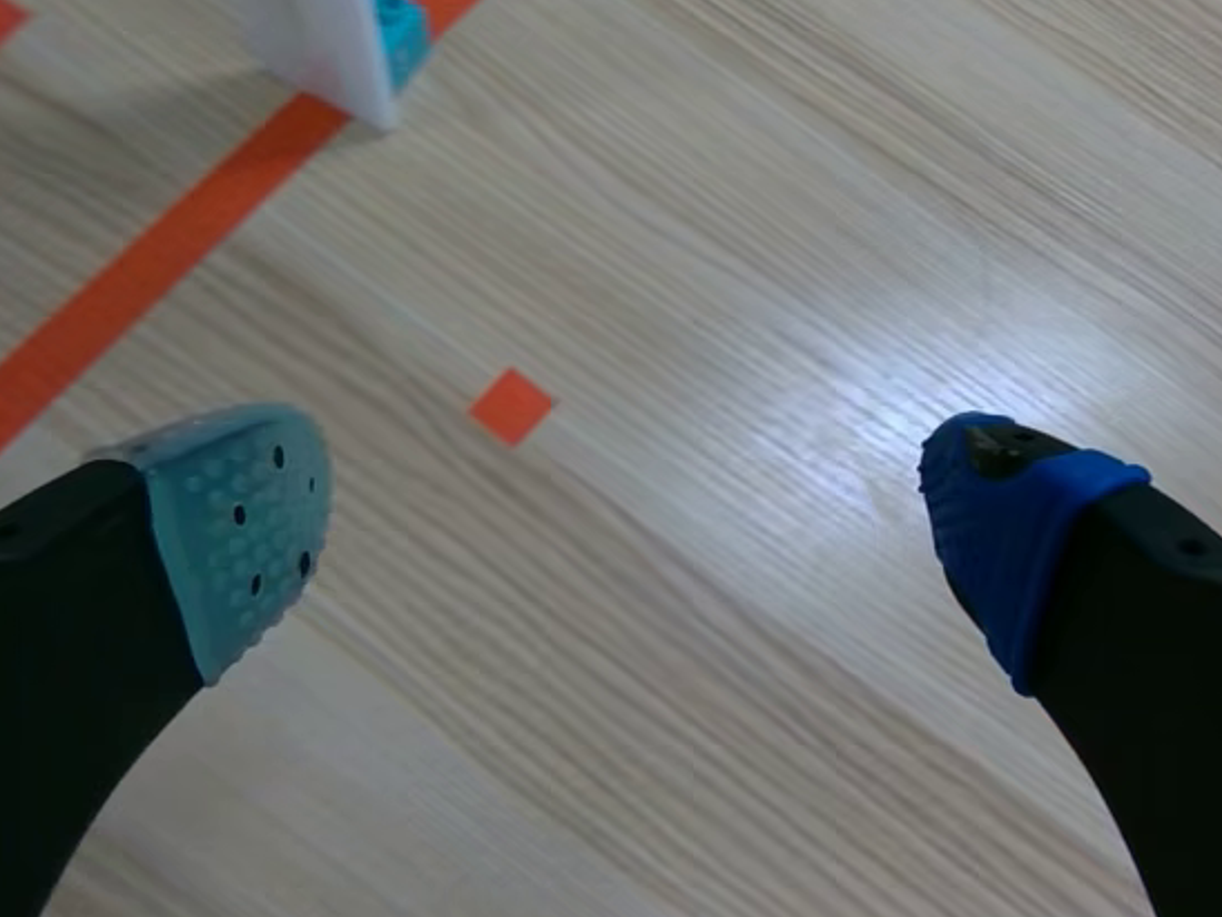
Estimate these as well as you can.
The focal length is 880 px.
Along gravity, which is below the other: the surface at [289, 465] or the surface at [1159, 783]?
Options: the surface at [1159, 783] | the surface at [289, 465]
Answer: the surface at [289, 465]
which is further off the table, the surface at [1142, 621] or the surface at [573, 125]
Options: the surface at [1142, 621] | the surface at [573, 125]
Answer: the surface at [1142, 621]
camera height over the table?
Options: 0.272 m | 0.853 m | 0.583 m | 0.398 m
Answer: 0.272 m
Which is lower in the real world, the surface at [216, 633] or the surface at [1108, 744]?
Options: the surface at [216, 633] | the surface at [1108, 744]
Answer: the surface at [216, 633]
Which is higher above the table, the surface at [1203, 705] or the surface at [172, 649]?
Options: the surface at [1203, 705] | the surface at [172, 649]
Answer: the surface at [1203, 705]
